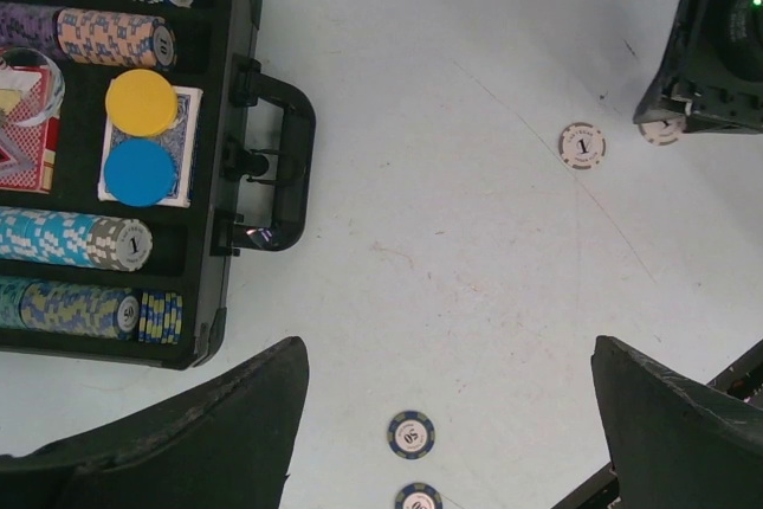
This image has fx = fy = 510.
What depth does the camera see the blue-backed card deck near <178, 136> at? 37.8 centimeters
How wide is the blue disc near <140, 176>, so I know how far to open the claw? 5.0 centimeters
